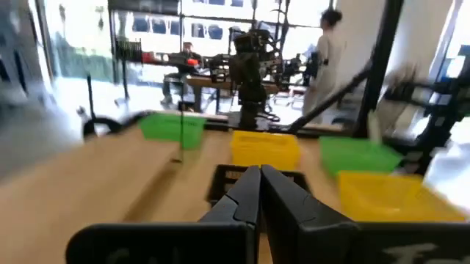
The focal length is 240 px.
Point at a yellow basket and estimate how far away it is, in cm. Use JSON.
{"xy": [382, 197], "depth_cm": 46.5}
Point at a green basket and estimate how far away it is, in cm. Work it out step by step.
Position in the image: (160, 125)
Opposite edges: (140, 127), (202, 134)
Span in the image = √((202 - 140)² + (134 - 127)²) = 62 px
Physical span ≈ 15.8 cm
Depth = focal length × physical span / span in the image = 240 × 15.8 / 62 = 61.2 cm
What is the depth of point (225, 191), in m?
0.429
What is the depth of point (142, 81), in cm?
376.7
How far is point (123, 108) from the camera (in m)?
3.723
